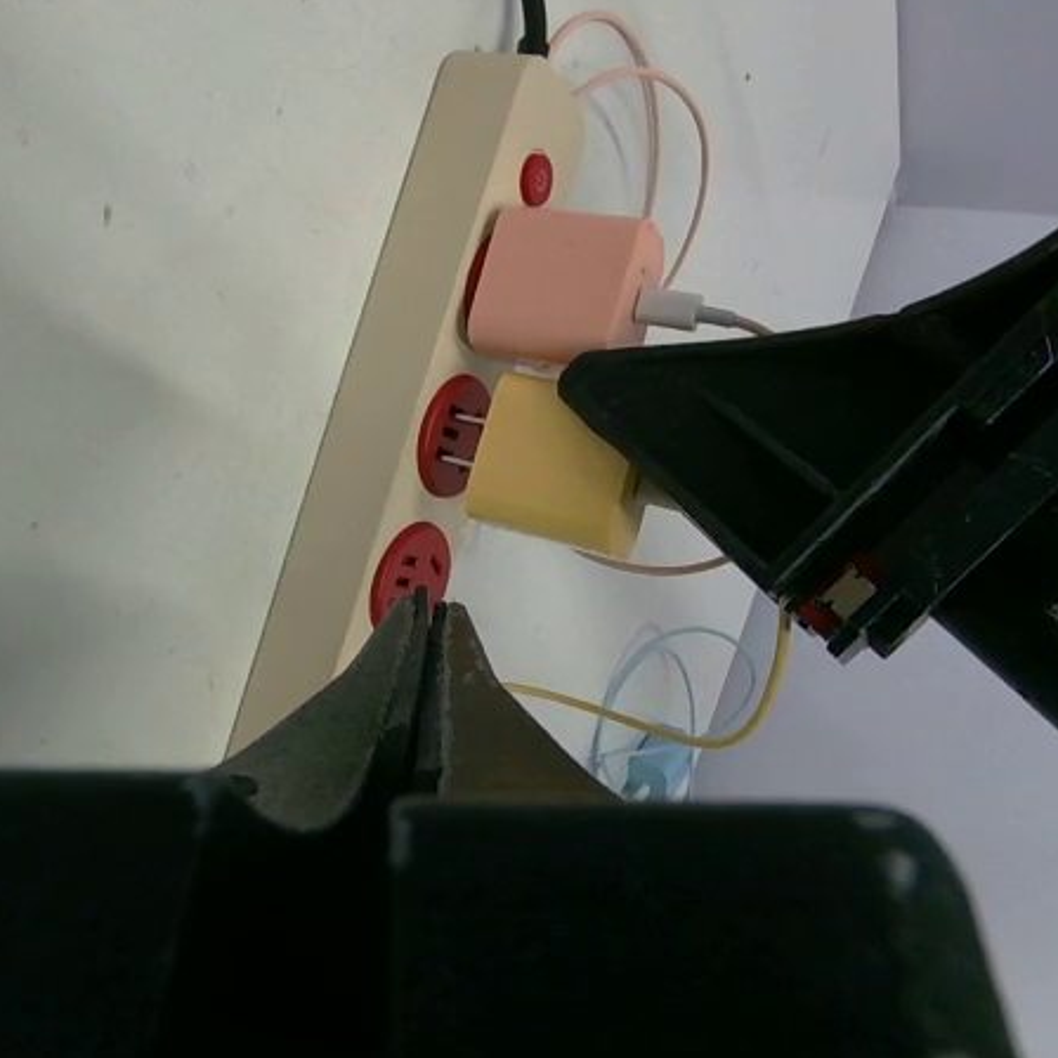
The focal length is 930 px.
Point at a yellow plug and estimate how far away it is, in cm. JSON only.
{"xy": [551, 471], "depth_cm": 23.4}
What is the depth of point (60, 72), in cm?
17.7
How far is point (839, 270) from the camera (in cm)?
75.8
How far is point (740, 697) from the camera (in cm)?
84.5
